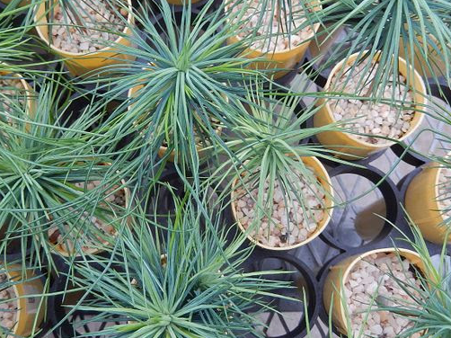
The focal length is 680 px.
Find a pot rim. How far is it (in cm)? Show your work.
Location: (324, 212)
Opposite edges: (242, 232), (331, 187)
Size in the image = √((331 − 242)² + (232 − 187)²) = 100 px
Actual size ≈ 6.7 cm
Distance = focal length × actual size / size in the image = 680 × 6.7 / 100 = 45.6 cm
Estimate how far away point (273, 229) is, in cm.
46.9
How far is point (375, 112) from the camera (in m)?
0.49
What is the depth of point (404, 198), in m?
0.49
